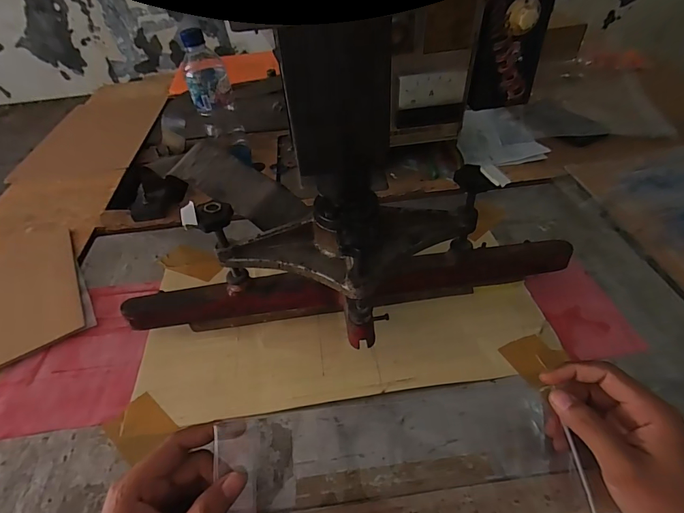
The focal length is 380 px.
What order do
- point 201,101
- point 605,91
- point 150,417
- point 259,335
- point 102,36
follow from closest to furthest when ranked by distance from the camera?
point 150,417
point 259,335
point 201,101
point 605,91
point 102,36

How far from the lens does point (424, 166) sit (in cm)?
66.5

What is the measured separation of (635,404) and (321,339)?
0.281 m

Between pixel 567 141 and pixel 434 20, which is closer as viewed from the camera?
pixel 434 20

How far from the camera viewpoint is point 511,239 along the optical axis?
523 millimetres

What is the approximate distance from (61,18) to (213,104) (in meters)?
1.341

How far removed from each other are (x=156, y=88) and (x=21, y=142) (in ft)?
1.143

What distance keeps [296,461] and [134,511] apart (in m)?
0.129

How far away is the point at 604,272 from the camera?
474mm

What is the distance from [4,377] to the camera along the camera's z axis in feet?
1.388

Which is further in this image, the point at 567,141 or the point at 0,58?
the point at 0,58

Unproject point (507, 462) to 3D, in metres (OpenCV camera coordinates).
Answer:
(0.141, 0.176, 0.325)

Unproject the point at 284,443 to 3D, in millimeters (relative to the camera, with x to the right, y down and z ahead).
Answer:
(-53, 172, 350)

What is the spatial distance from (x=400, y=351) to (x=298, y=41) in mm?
307

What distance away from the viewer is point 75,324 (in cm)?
46.3

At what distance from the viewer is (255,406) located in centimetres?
37.5

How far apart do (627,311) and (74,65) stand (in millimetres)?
1968

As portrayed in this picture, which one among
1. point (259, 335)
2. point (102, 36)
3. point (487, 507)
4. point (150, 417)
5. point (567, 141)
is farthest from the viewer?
point (102, 36)

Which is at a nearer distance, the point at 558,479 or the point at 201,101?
the point at 558,479

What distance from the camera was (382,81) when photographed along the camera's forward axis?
0.255 metres

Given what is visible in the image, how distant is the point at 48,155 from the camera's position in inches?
31.60

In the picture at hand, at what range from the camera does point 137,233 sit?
586 millimetres

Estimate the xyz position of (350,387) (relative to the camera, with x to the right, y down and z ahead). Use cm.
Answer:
(0.9, 13.1, 38.1)
